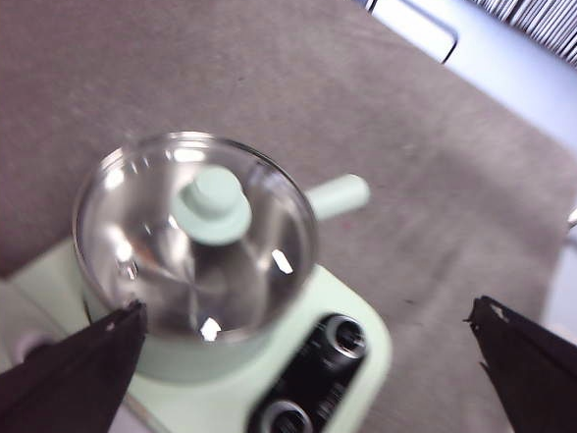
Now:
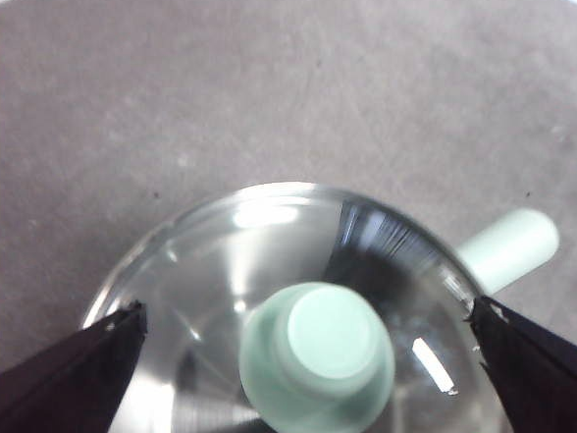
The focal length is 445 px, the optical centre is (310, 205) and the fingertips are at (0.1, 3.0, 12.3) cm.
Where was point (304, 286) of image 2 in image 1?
[207, 169]
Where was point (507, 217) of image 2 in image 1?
[341, 178]
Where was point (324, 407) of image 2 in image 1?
[212, 218]
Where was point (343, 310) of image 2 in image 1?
[225, 177]
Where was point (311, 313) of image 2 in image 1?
[209, 177]
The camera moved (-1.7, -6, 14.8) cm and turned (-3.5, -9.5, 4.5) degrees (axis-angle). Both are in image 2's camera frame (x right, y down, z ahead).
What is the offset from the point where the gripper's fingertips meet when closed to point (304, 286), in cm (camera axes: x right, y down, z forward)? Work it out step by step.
Same point in image 1: (207, 169)
Lens distortion: small
Without the rotation = (207, 169) rotated by (3.5, 9.5, -4.5) degrees = (279, 148)
Parallax in y = 148 − 286 = -138 px
Pixels from centre = 148 − 205 = -57 px
Depth = (focal length × move down − pixels from centre × move ahead) / parallax = (445 × (-6) − (-57) × 14.8) / (-138) = (-2670 − (-843.6)) / (-138) = -1826.4 / (-138) = 13.2 cm
Right of the camera = (x − centre x) × depth / focal length = (304 − 310) × 13.2 / 445 = -0.2 cm
Down from the camera = (y − centre y) × depth / focal length = (286 − 205) × 13.2 / 445 = 2.4 cm
Offset = (right, down, depth) − fingertips = (-0.2, 2.4, 13.2) − (0.1, 3.0, 12.3) = (-0.3, -0.6, 0.9) cm
Between the fingers? maybe
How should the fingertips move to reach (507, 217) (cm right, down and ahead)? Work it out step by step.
Same point in image 1: (341, 178)
Lens distortion: small
Without the rotation = (341, 178) rotated by (3.5, 9.5, -4.5) degrees = (414, 144)
Parallax in x = 414 − 507 = -93 px
Pixels from centre = 414 − 310 = 104 px
Depth = (focal length × move right − pixels from centre × move ahead) / parallax = (445 × (-1.7) − 104 × 14.8) / (-93) = (-756.5 − 1539.2) / (-93) = -2295.7 / (-93) = 24.7 cm
Right of the camera = (x − centre x) × depth / focal length = (507 − 310) × 24.7 / 445 = 10.9 cm
Down from the camera = (y − centre y) × depth / focal length = (217 − 205) × 24.7 / 445 = 0.7 cm
Offset = (right, down, depth) − fingertips = (10.9, 0.7, 24.7) − (0.1, 3.0, 12.3) = (10.8, -2.3, 12.4) cm
Between the fingers? no
